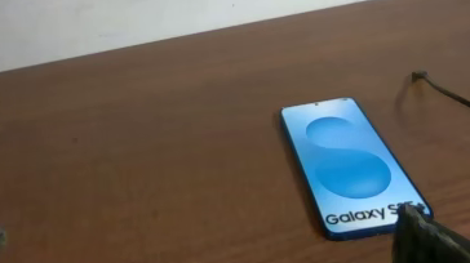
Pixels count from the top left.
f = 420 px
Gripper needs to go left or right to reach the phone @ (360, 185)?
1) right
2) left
1) right
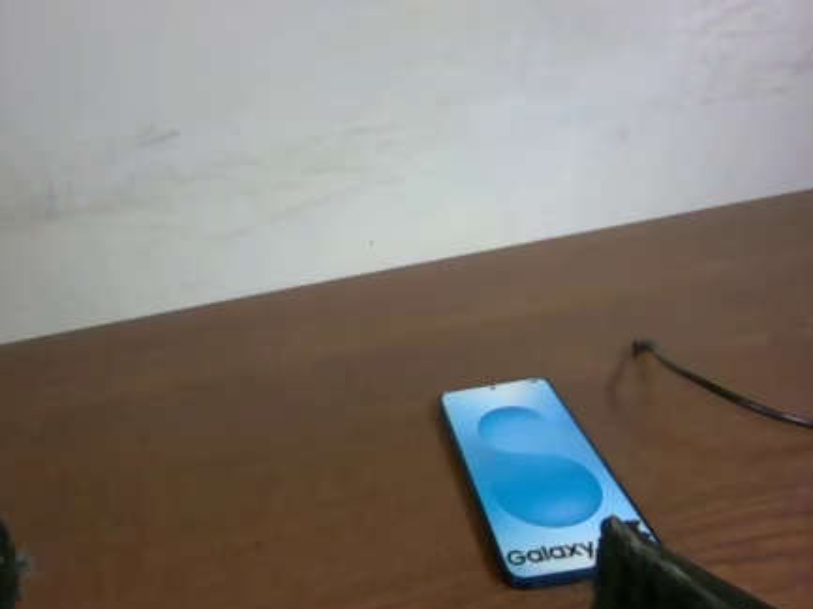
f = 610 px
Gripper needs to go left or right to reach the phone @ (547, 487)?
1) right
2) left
1) right
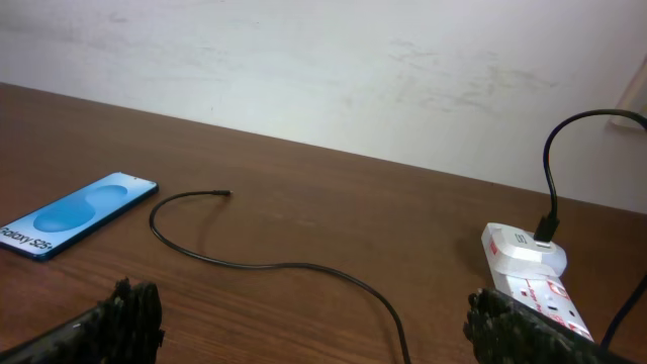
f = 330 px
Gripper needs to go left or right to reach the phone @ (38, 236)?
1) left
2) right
1) left
